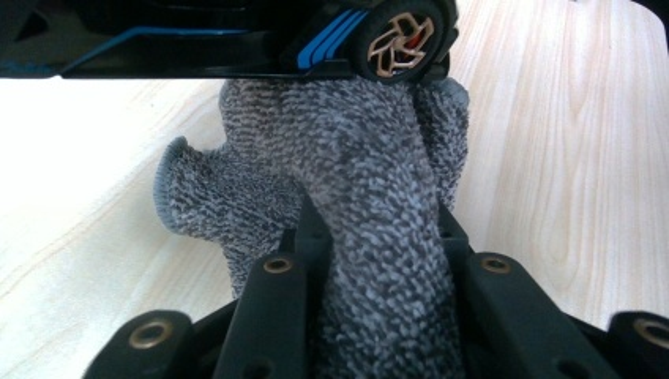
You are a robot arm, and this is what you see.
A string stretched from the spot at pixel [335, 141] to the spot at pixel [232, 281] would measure 6.9 cm.
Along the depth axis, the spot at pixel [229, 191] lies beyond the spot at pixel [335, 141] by 3.4 cm.
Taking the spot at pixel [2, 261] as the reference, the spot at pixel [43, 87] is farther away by 4.0 cm.
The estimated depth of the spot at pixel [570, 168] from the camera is 19.1 cm.
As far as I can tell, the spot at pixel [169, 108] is 17.0 cm from the camera.
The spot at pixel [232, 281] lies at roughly 12.1 cm from the camera.
